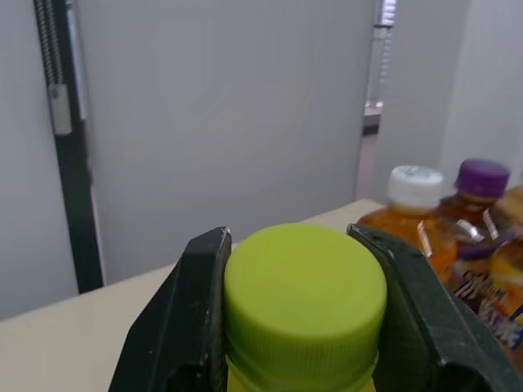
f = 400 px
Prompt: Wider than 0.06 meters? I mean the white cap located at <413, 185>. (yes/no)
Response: No

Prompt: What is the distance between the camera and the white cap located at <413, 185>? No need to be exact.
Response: 21 centimeters

